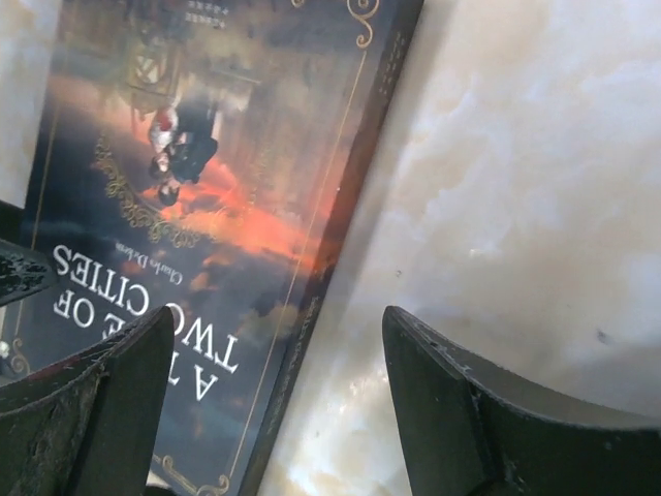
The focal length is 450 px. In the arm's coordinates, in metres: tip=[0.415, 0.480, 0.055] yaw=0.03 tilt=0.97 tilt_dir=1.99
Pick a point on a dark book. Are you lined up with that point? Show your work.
Dark book: at (215, 105)
Going straight down, the gripper lands at: (291, 309)
Gap right in the picture ≈ -0.029 m
Gap up in the picture ≈ 0.074 m
Picture right, in the arm's axes = (cos(yaw), sin(yaw)) = (cos(0.03), sin(0.03)) = (1.000, 0.030)
Picture up, in the arm's axes = (-sin(yaw), cos(yaw)) = (-0.030, 1.000)
Move = gap right × picture right + gap up × picture up = -0.029 × (1.000, 0.030) + 0.074 × (-0.030, 1.000) = (-0.031, 0.073) m
Target = tip + move = (0.415, 0.480) + (-0.031, 0.073) = (0.384, 0.553) m
Length of the move = √((-0.031)² + 0.073²) = 0.079 m
Lined up (within 0.02 m)? 0.079 ≥ 0.02, so no
